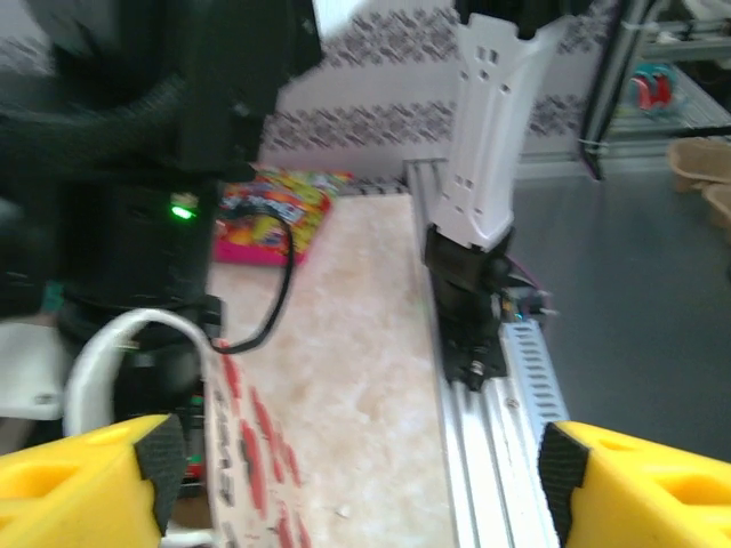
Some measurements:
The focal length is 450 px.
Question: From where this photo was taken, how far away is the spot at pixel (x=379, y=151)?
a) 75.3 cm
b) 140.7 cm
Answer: a)

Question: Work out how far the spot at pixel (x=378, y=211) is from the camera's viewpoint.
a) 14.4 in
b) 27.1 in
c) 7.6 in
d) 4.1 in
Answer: b)

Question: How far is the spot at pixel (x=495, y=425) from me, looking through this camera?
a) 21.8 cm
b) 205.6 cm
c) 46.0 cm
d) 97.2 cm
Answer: c)

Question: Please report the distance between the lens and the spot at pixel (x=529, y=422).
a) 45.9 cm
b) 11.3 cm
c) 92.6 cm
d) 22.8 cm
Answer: a)

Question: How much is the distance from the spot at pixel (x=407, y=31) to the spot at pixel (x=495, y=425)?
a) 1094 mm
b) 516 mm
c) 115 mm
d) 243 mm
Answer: b)

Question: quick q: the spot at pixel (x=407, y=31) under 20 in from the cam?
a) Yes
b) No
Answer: b)

